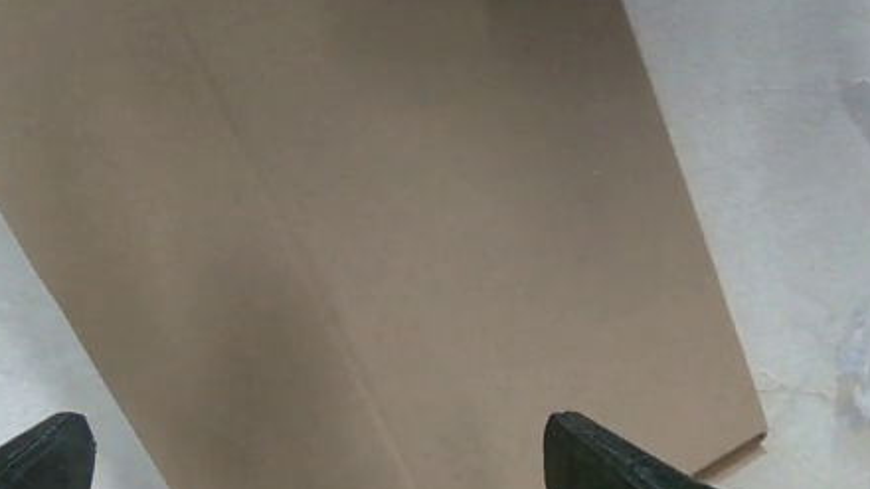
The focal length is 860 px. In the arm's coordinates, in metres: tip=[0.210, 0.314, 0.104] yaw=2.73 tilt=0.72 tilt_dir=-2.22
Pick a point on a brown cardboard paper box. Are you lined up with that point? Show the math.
Brown cardboard paper box: pixel (323, 157)
Going straight down, the gripper lands at: (275, 368)
Gap right in the image ≈ 0.010 m
Gap up in the image ≈ 0.046 m
Image right, in the arm's axes = (cos(yaw), sin(yaw)) = (cos(2.73), sin(2.73)) = (-0.916, 0.400)
Image up, in the arm's axes = (-sin(yaw), cos(yaw)) = (-0.400, -0.916)
Move = gap right × image right + gap up × image up = 0.010 × (-0.916, 0.400) + 0.046 × (-0.400, -0.916) = (-0.028, -0.038) m
Target = tip + move = (0.210, 0.314) + (-0.028, -0.038) = (0.182, 0.276) m
Length of the move = √((-0.028)² + (-0.038)²) = 0.047 m
Lined up (within 0.02 m)? 0.047 ≥ 0.02, so no
